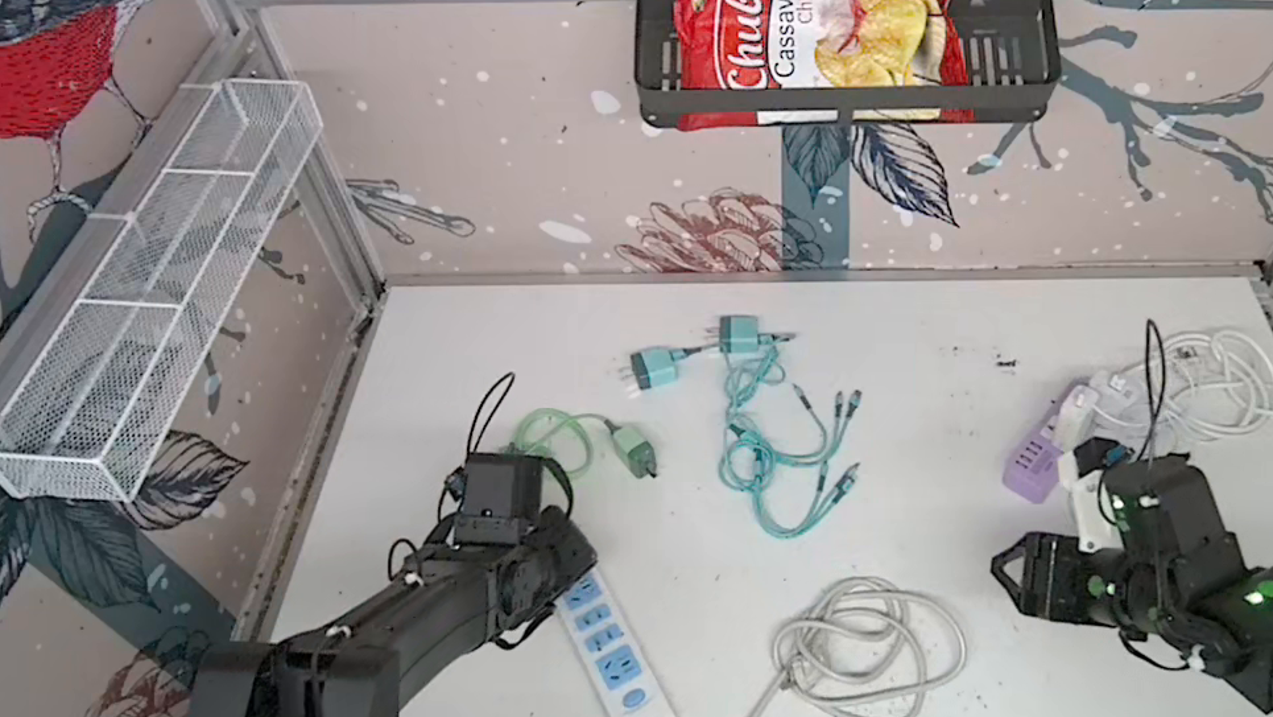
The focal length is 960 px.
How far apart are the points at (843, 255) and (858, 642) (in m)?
0.547
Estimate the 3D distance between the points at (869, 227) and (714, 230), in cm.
20.3
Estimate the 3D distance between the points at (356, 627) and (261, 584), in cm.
59.8
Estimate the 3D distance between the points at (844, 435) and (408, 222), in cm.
62.5
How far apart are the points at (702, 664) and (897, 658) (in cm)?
18.5
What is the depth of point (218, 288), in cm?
80.9
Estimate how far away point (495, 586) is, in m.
0.666
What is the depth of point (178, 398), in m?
0.731
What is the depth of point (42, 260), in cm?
74.9
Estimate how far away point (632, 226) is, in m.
1.249
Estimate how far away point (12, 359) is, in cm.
68.3
